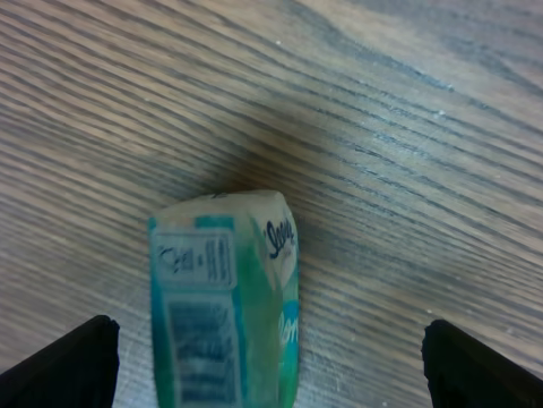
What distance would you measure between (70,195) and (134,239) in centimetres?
2.8

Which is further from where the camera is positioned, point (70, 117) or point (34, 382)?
point (70, 117)

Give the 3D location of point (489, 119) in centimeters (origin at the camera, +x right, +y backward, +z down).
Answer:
(7.1, -11.8, -2.8)

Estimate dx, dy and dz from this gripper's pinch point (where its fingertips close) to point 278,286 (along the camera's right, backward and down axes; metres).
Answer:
(0.000, -0.003, -0.013)

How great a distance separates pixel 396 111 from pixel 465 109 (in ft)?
0.073

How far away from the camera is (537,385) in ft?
0.199

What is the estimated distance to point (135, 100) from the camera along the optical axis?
0.415 ft

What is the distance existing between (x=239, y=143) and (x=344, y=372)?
0.089 meters

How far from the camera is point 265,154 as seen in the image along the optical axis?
125mm

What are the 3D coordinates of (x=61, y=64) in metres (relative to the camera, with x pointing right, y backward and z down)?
(-0.073, -0.127, -0.048)

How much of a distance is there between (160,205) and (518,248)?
123mm

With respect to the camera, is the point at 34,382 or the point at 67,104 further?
the point at 67,104

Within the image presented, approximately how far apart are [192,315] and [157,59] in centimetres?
8.8

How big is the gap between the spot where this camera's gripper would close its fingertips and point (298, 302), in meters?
0.027

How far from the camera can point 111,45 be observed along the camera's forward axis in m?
0.125

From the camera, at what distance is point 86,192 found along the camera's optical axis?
0.131 m

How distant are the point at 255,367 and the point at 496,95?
4.36 inches

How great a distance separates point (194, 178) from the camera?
0.418ft

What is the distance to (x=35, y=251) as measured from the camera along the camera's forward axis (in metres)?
0.135

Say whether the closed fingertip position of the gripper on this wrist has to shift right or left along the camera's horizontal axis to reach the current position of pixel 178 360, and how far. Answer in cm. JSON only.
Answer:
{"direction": "left", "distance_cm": 2.3}

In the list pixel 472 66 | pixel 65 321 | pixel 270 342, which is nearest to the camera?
pixel 270 342

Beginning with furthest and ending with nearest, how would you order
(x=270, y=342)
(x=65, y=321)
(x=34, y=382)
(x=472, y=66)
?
(x=65, y=321) > (x=472, y=66) > (x=270, y=342) > (x=34, y=382)

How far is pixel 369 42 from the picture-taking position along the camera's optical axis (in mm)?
118

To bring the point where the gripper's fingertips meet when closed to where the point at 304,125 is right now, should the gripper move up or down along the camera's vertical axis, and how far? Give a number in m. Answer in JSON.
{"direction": "up", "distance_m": 0.061}

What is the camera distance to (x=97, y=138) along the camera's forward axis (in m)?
0.129

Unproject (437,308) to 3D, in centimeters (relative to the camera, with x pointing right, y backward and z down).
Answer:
(5.7, -12.5, 3.6)
